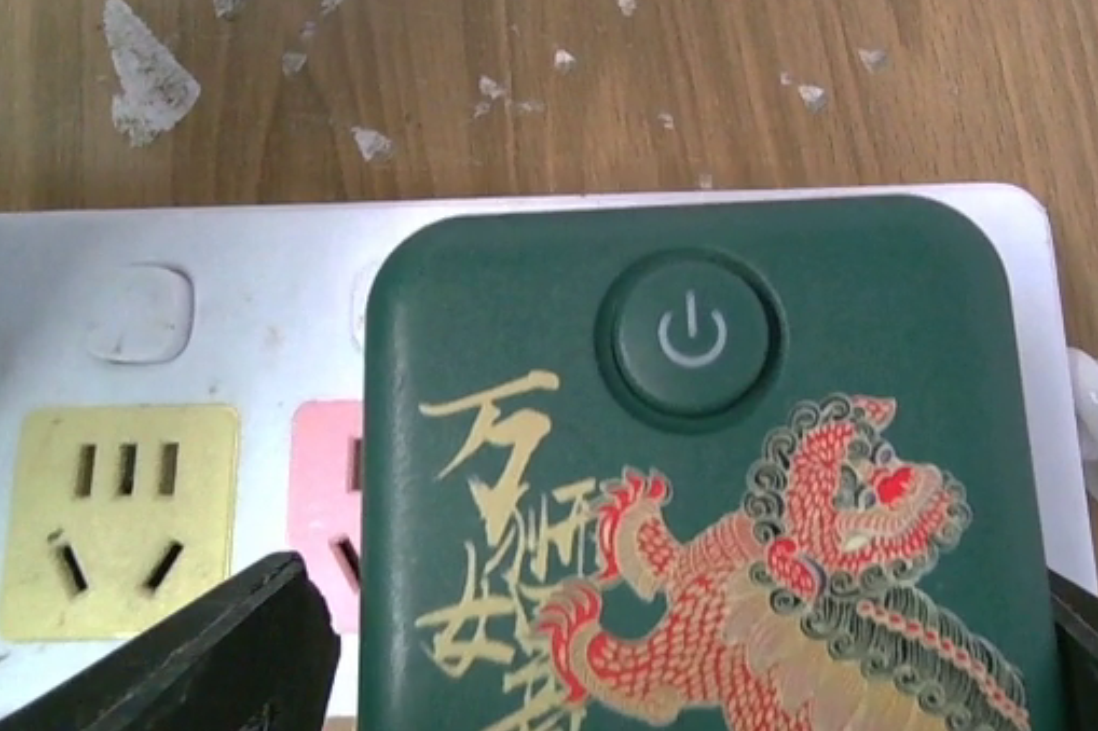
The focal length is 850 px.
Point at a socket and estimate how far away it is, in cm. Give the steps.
Position in the image: (124, 497)
Endpoints: (11, 523), (231, 523)
Apparent size = 231 − 11 = 220 px
True size ≈ 3.3 cm
Distance = focal length × true size / apparent size = 850 × 3.3 / 220 = 12.8 cm
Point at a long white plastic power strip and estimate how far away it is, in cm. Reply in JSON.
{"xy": [37, 283], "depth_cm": 13.1}
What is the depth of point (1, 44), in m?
0.17
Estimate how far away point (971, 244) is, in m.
0.08
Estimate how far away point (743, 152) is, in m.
0.17
